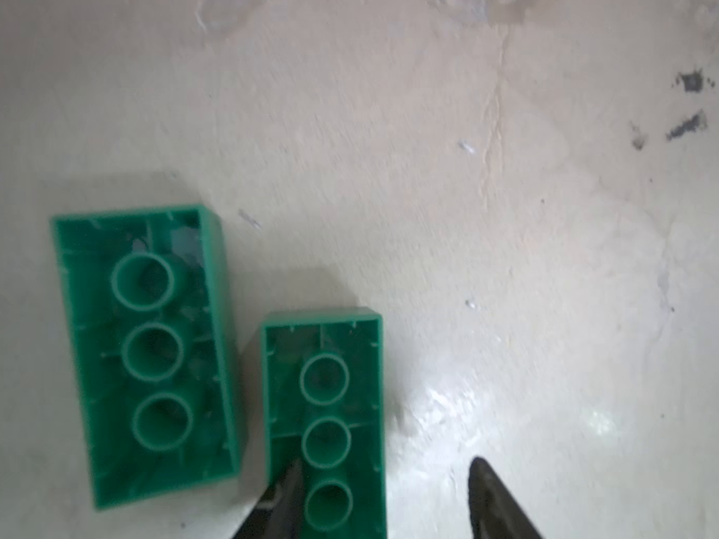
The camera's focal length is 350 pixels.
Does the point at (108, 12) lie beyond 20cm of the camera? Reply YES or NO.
NO.

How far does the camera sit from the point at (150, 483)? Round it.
9cm.

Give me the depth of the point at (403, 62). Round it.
12cm.

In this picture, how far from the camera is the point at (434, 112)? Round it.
12cm.

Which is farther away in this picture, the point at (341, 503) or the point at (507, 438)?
The point at (507, 438).

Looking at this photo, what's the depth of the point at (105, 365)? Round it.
9cm.

